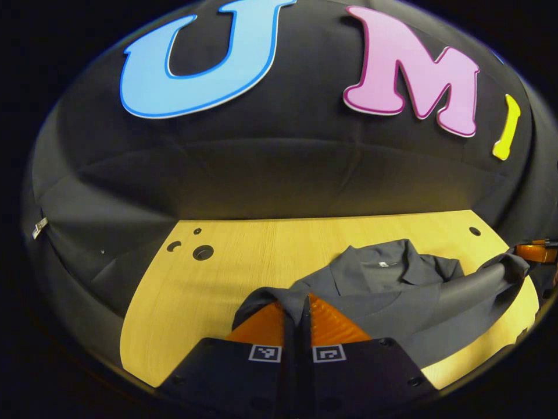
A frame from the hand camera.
[INFO] sensor-to-point [392, 102] distance: 22.2 cm
[INFO] distance camera to point [164, 293]: 30.1 cm
[INFO] straight-line distance point [201, 258] to point [389, 230]: 47.1 cm
[INFO] point [389, 230] z distance from camera: 42.2 cm
[INFO] sensor-to-point [201, 258] distance: 38.8 cm
